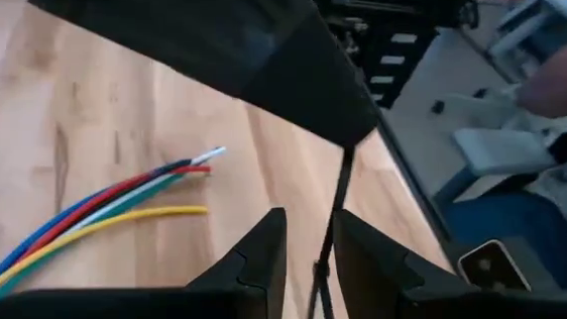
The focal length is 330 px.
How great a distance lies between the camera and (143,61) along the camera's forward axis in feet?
1.130

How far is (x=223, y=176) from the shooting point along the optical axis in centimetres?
27.3

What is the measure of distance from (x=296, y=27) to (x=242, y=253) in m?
0.056

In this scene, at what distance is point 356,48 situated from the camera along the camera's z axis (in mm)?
541

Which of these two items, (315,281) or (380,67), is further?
(380,67)

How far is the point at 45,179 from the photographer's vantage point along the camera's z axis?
23.8 cm

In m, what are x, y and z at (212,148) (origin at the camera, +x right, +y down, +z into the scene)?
(-0.062, -0.009, 0.288)

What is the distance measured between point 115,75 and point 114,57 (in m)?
0.029

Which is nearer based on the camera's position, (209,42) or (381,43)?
(209,42)

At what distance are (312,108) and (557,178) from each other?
70.5 cm

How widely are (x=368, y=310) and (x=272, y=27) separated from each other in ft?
0.234

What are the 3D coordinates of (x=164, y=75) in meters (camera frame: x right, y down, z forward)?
(-0.122, -0.086, 0.337)

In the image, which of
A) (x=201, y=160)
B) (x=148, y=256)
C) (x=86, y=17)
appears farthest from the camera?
(x=201, y=160)

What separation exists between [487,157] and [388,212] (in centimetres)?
37.1

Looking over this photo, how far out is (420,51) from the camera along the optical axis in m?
0.576

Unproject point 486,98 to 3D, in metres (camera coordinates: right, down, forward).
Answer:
(0.999, -0.300, 1.604)

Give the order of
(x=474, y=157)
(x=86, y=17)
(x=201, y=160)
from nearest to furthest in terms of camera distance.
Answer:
(x=86, y=17) → (x=201, y=160) → (x=474, y=157)

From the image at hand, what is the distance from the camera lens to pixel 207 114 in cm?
31.4

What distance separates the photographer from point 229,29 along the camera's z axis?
0.078 meters

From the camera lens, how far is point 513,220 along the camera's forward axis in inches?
19.67

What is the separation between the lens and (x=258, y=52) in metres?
0.082

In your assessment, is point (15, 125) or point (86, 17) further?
point (15, 125)

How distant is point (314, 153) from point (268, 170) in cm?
5.0
